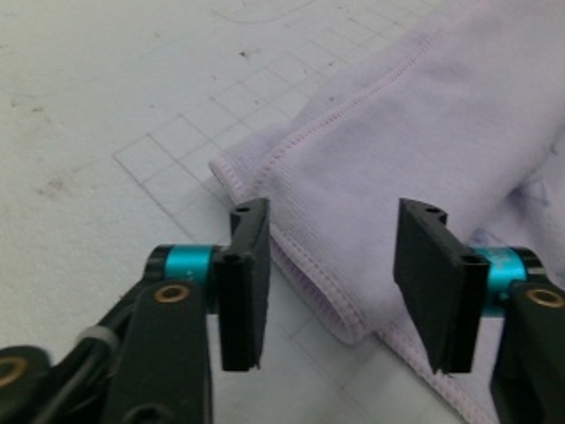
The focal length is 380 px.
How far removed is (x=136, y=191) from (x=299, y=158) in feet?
0.24

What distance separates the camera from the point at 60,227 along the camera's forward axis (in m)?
0.16

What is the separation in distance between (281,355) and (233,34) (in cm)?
19.6

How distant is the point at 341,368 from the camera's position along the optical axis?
12.9 cm

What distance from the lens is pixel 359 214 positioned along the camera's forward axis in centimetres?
14.8

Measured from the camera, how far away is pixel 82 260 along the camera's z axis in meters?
0.15

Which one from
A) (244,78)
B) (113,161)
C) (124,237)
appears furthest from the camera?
(244,78)

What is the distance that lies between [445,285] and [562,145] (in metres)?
0.17

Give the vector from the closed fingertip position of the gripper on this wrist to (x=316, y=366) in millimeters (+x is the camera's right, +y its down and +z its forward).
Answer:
(-2, 45, 17)

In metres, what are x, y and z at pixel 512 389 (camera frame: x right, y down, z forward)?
(0.042, 0.032, 0.067)

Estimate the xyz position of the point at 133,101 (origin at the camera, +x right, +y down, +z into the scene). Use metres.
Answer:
(-0.078, -0.058, 0.203)

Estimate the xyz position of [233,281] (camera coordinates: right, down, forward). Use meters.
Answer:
(-0.009, 0.013, 0.074)

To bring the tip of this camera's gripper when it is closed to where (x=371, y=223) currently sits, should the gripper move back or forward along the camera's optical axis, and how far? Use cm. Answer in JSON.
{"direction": "forward", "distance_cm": 3.3}

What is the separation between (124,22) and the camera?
0.24 meters

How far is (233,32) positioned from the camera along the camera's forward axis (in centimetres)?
24.1

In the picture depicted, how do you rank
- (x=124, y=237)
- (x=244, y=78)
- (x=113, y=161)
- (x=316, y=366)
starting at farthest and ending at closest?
1. (x=244, y=78)
2. (x=113, y=161)
3. (x=124, y=237)
4. (x=316, y=366)

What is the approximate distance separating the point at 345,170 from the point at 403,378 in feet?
0.27

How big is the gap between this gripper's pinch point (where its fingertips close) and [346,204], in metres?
0.04

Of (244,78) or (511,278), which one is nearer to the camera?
(511,278)

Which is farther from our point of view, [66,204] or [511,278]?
[66,204]

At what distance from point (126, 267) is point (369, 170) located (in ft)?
0.35

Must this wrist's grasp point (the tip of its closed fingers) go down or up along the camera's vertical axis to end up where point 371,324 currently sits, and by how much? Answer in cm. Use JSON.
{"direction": "down", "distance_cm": 2.9}

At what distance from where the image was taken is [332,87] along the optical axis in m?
0.21

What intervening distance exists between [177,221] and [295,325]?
6.6 centimetres

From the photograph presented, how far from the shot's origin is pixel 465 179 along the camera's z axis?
165 millimetres

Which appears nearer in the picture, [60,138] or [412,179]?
[412,179]

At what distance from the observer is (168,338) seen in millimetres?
60
